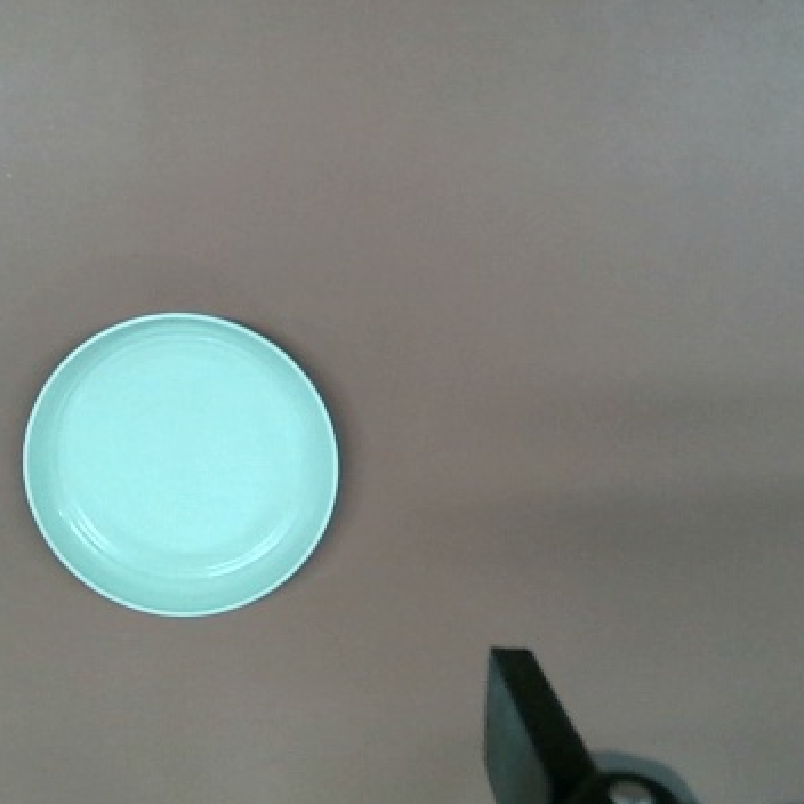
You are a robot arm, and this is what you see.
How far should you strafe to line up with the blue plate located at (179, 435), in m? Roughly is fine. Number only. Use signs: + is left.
+0.06
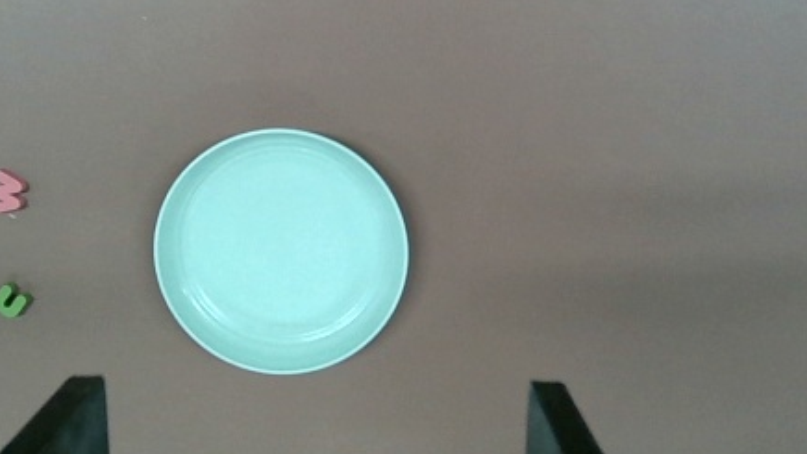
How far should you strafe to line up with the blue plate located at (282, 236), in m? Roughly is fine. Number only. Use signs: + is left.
+0.06
